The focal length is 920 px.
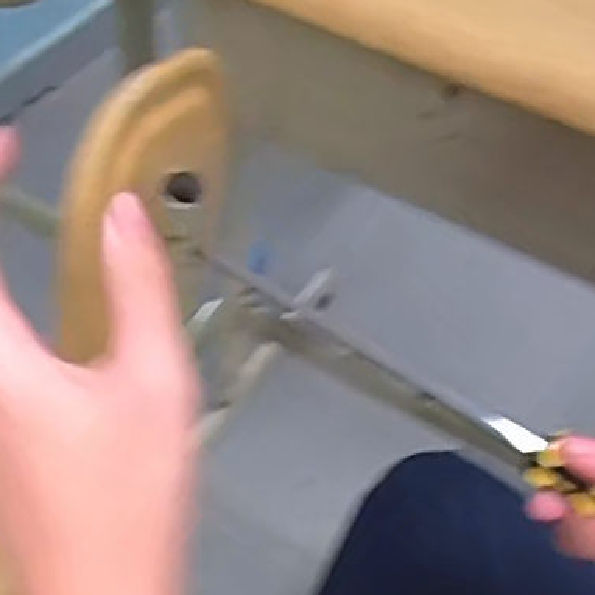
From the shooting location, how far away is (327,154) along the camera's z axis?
57.2 cm

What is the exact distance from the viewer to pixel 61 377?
0.241 metres

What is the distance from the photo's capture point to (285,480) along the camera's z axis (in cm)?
104.8

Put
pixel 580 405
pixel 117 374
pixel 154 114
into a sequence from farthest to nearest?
pixel 580 405 > pixel 154 114 > pixel 117 374

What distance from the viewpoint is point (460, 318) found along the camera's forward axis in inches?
47.90

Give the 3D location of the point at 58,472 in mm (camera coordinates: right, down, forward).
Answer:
(-62, 45, 241)

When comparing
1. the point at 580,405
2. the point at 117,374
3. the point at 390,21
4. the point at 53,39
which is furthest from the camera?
the point at 53,39

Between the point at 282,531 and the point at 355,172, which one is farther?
the point at 282,531

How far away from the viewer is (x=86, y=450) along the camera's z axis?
0.242 metres

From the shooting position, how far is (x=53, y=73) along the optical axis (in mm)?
1486

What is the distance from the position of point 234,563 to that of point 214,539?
0.115 ft

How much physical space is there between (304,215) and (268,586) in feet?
1.474

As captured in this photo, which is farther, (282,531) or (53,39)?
(53,39)

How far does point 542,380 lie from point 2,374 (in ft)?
3.521

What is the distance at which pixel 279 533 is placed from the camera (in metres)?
1.064

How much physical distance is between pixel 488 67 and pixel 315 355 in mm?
611

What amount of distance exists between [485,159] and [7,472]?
340 mm

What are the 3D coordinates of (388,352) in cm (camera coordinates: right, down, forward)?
(12.7, 7.6, 128.7)

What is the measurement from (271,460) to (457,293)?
0.336 m

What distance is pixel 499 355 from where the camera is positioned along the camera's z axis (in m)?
1.230

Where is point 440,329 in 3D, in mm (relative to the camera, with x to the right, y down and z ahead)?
(191, 42, 1241)

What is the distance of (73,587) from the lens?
0.796ft

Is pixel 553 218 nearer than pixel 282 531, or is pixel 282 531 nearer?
pixel 553 218
